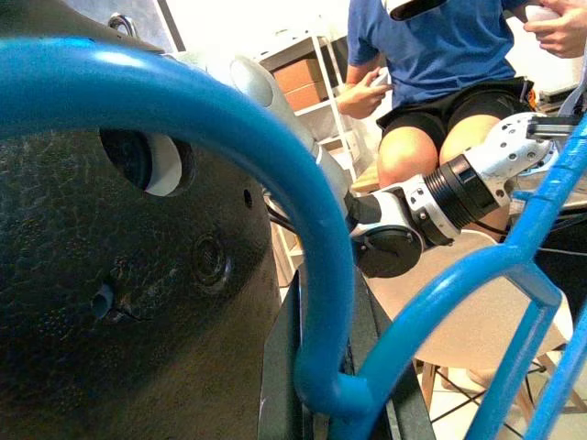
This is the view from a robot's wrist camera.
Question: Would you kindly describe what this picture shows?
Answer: A glossy blue tubular object crosses the foreground beside a dark, textured surface, with a jointed white and black machine and a person in a blue shirt and black shorts behind it.

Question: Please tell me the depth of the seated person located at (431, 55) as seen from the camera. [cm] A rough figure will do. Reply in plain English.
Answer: Looking through the camera, the seated person located at (431, 55) is about 95 cm away.

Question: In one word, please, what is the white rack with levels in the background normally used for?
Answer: Storage

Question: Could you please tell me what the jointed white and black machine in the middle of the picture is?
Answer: It is a robot arm.

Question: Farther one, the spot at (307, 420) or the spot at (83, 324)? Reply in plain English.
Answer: In this photo, of the spot at (307, 420) and the spot at (83, 324), the more distant one is the spot at (83, 324).

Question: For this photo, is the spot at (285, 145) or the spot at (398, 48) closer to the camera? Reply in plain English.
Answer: Comparing the spot at (285, 145) with the spot at (398, 48), the nearer to the camera is the spot at (285, 145).

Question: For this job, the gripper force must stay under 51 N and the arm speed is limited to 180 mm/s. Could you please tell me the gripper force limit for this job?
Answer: The gripper force must stay under 51 N.

